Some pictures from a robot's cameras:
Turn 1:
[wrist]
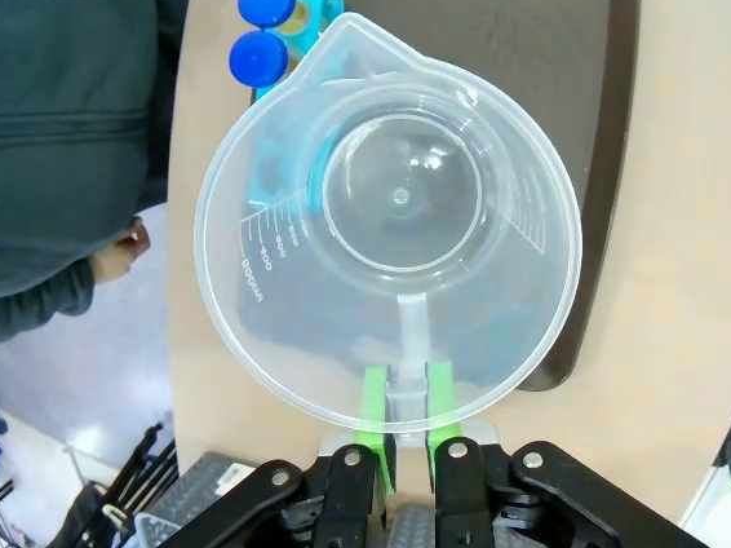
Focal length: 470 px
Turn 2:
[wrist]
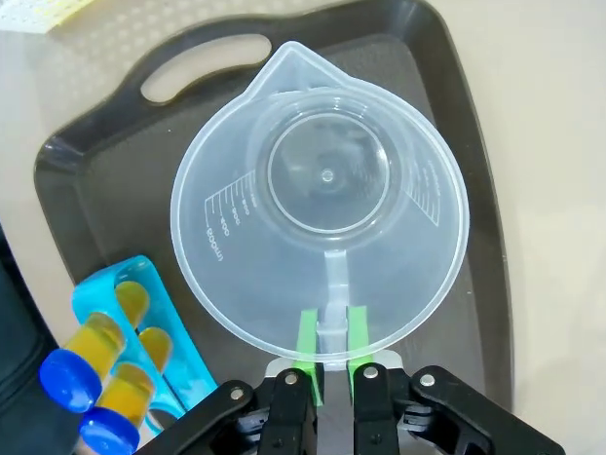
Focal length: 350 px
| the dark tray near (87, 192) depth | 224 millimeters |
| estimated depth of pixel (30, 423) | 240 millimeters |
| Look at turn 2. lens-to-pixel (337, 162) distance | 194 millimeters |
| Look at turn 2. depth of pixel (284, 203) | 201 millimeters |
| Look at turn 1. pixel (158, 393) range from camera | 1610 millimeters |
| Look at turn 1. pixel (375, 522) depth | 90 millimeters |
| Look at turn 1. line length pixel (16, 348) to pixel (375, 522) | 2358 millimeters |
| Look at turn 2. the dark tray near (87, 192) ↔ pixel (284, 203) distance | 149 millimeters |
